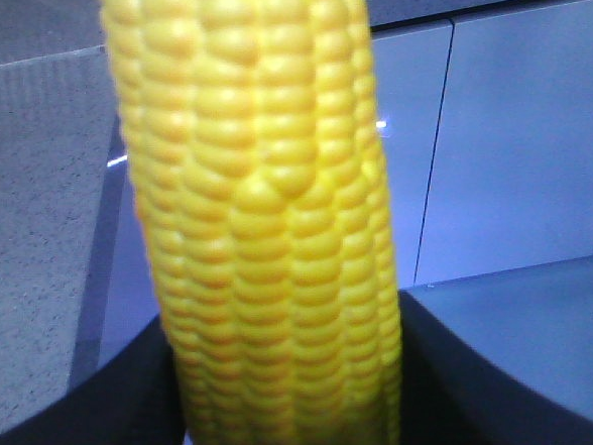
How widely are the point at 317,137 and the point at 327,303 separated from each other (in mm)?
27

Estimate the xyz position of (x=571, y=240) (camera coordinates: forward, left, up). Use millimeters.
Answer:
(1037, -559, -36)

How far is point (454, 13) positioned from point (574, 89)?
245 mm

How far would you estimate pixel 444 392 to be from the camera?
78mm

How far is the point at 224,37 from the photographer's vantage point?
66mm

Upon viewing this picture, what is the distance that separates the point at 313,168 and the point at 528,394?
0.045 metres

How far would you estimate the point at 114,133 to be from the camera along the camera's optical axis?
46.0cm

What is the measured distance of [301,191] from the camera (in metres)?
0.074

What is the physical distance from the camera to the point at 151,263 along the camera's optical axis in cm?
9.0

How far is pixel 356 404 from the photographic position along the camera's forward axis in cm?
9.0

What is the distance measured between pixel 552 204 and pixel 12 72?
88.1 centimetres

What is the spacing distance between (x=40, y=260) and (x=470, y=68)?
55.9 cm

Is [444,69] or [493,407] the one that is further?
[444,69]

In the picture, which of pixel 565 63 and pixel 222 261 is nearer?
pixel 222 261

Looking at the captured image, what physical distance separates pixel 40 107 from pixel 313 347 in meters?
0.501

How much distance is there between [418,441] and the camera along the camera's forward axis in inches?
2.67

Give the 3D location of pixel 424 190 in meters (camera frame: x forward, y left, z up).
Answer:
(0.844, -0.214, 0.054)

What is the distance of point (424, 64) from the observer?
0.643 m

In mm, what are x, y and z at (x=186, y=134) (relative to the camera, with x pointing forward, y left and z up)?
(72, 16, 13)

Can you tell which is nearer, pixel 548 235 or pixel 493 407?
pixel 493 407

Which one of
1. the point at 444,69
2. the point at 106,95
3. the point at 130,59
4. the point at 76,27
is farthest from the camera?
the point at 444,69

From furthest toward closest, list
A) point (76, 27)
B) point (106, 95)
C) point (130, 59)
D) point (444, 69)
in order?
point (444, 69), point (76, 27), point (106, 95), point (130, 59)

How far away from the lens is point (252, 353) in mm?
83
